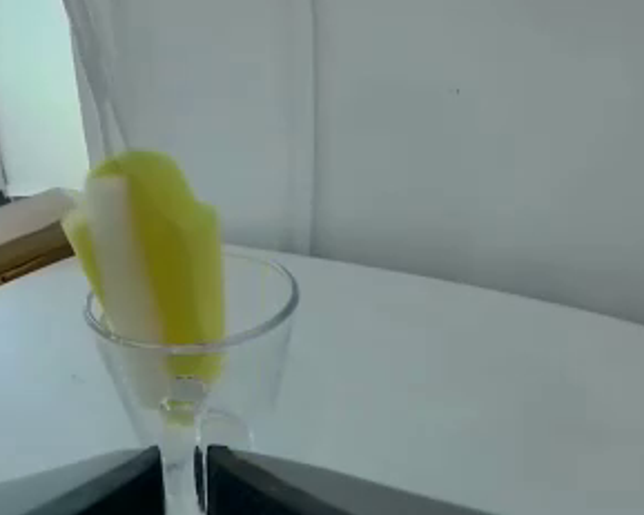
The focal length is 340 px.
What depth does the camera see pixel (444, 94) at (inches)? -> 15.3 inches
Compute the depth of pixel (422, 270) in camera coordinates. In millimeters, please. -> 457 millimeters
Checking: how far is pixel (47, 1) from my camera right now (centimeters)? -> 62.0 centimeters
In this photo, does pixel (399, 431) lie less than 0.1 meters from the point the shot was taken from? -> nope
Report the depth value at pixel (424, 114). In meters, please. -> 0.398 meters
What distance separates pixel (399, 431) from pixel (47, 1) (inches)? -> 48.4 inches
